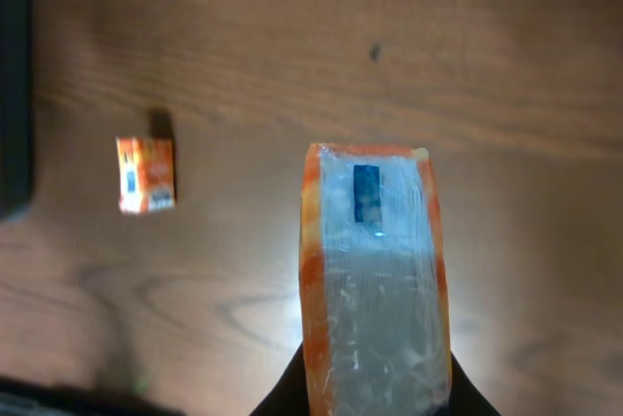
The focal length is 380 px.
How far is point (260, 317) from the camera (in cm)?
43.7
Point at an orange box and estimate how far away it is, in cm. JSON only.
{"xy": [144, 154], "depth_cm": 37.8}
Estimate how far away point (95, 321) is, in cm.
48.1
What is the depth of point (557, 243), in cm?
36.5
